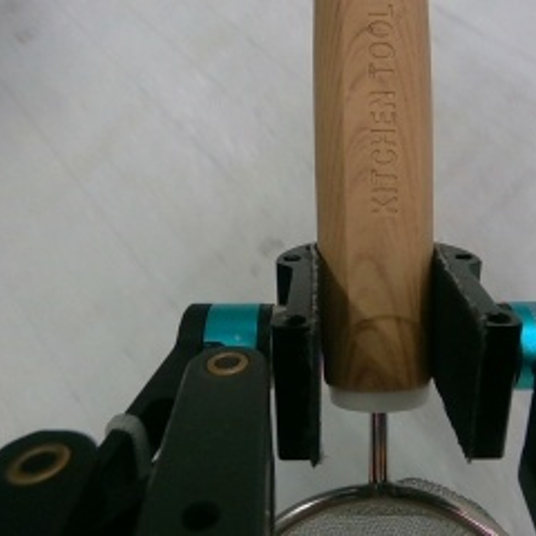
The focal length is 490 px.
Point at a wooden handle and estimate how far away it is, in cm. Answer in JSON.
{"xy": [371, 32], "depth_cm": 10.0}
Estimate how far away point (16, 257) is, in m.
0.200
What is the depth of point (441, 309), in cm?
9.5
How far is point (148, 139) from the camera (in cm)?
20.1
